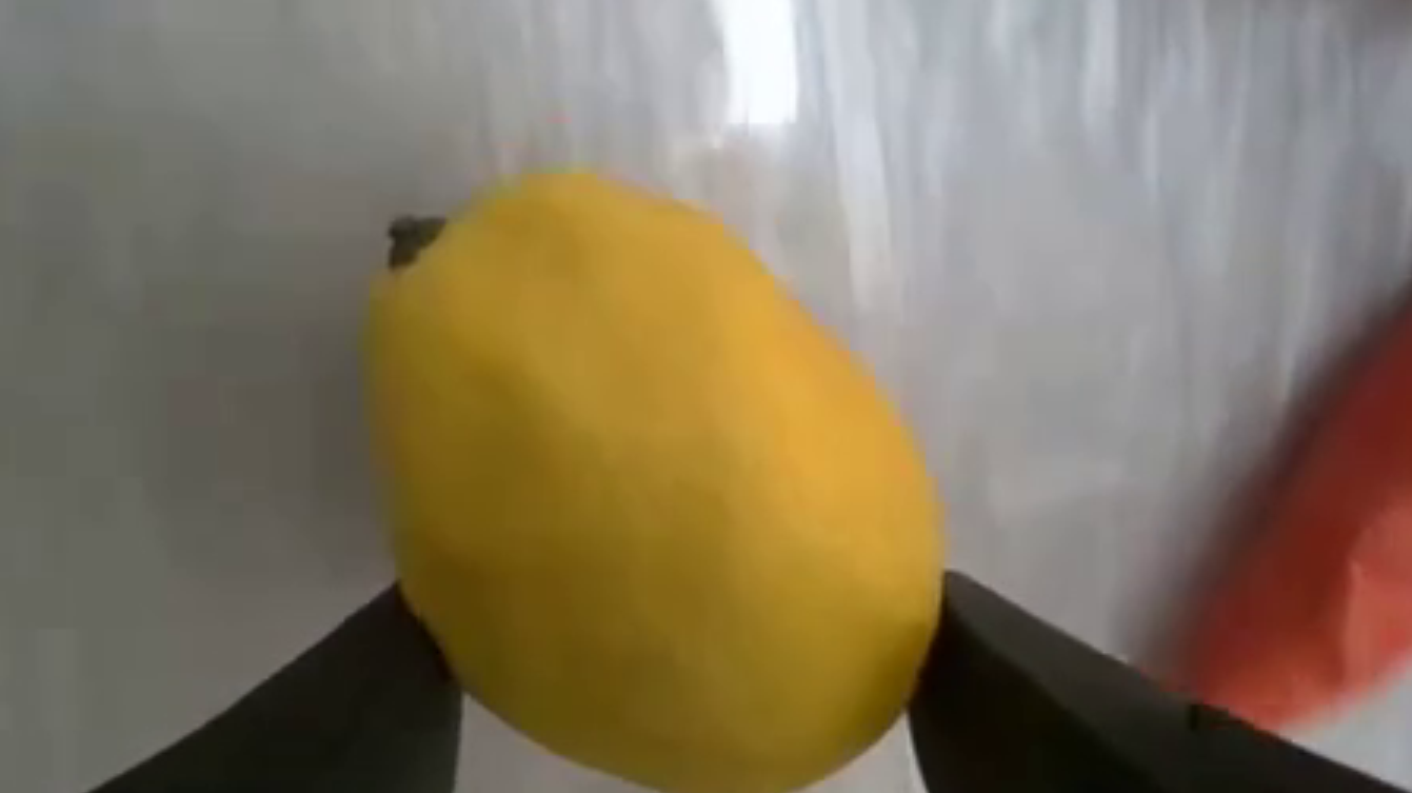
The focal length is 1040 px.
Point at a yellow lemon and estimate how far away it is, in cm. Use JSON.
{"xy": [668, 535], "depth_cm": 8.2}
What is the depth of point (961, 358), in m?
0.134
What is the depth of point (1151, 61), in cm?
12.7
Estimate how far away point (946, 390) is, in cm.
13.5
